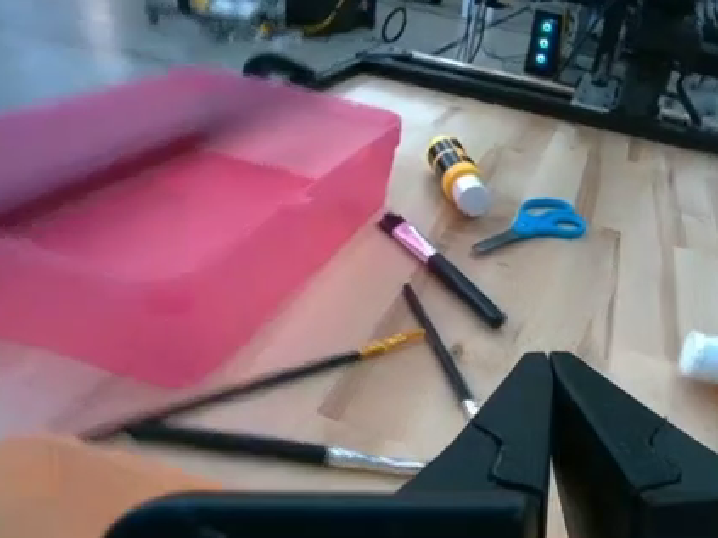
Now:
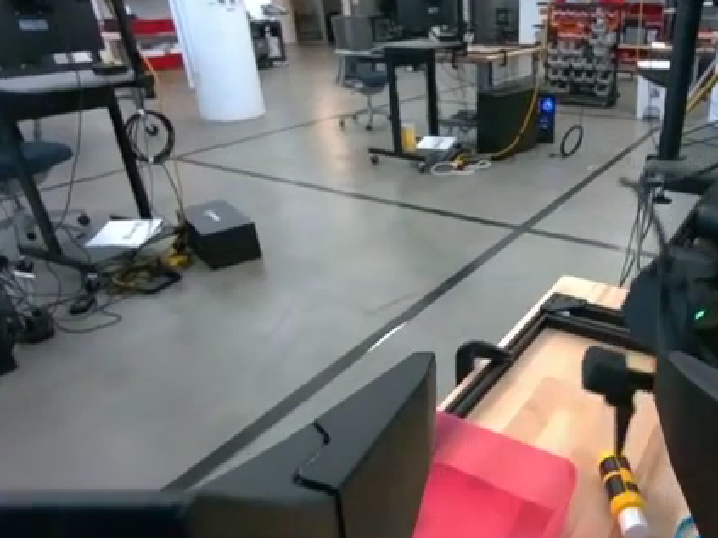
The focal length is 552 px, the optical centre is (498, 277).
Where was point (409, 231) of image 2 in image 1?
hidden
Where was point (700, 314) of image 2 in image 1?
moved
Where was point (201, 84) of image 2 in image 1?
out of view
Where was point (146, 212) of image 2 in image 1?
out of view
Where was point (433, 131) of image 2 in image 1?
out of view
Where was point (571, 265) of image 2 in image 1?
hidden
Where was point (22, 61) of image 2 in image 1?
out of view
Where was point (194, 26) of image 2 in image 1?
out of view
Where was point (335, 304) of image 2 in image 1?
hidden
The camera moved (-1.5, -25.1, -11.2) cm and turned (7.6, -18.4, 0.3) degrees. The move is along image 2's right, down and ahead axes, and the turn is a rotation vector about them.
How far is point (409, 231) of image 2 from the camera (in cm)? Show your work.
In image 1: hidden, so can't triangulate
Depth ≈ 351.2 cm
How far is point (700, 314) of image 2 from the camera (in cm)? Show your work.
In image 1: it moved, so can't triangulate
Depth ≈ 43.4 cm
